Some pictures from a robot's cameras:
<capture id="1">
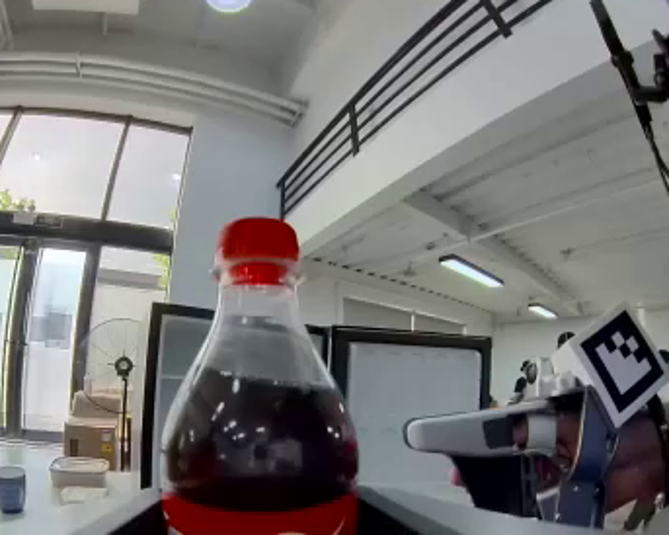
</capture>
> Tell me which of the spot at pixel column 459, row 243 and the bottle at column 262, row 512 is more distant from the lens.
That would be the spot at pixel column 459, row 243.
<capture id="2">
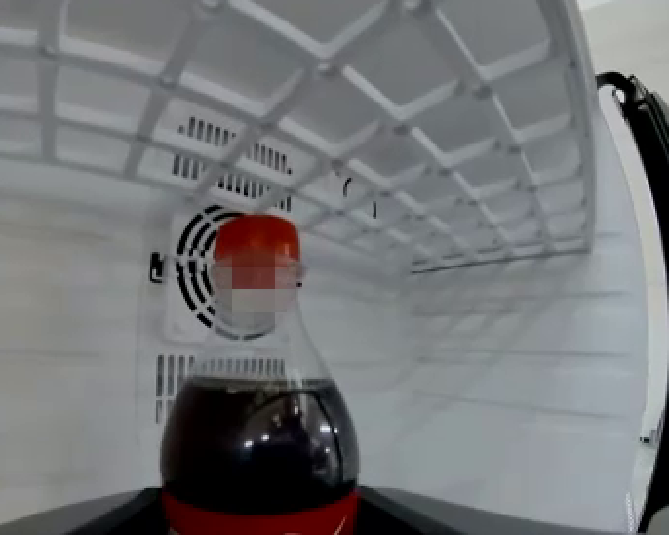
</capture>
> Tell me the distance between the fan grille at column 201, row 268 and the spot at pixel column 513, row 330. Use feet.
Just about 0.7 feet.
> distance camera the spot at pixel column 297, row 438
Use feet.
The camera is 0.2 feet from the spot at pixel column 297, row 438.
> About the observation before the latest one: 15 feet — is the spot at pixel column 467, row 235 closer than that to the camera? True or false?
True.
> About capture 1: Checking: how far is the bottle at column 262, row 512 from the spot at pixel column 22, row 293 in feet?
About 13.6 feet.
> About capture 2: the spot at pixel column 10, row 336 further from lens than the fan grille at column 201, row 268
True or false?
False.
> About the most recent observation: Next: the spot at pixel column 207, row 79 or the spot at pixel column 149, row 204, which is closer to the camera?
The spot at pixel column 149, row 204, it seems.
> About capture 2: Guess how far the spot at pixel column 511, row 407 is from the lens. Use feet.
Roughly 0.7 feet.
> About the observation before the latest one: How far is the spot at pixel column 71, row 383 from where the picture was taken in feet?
7.5 feet.
